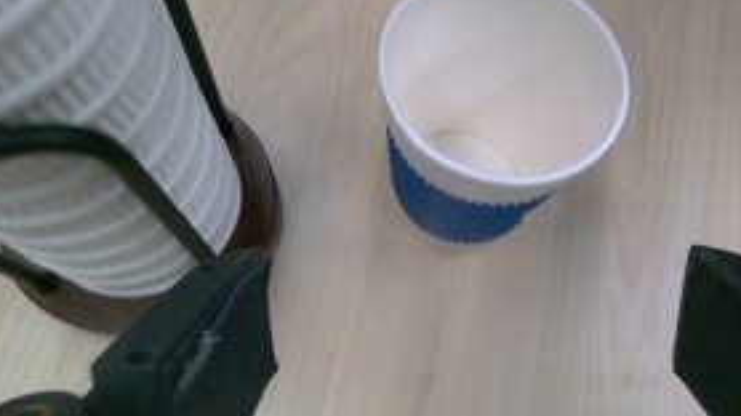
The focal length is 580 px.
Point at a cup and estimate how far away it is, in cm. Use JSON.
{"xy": [502, 65], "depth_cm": 22.5}
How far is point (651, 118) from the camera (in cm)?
28.6
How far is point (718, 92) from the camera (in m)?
0.297
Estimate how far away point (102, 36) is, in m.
0.119
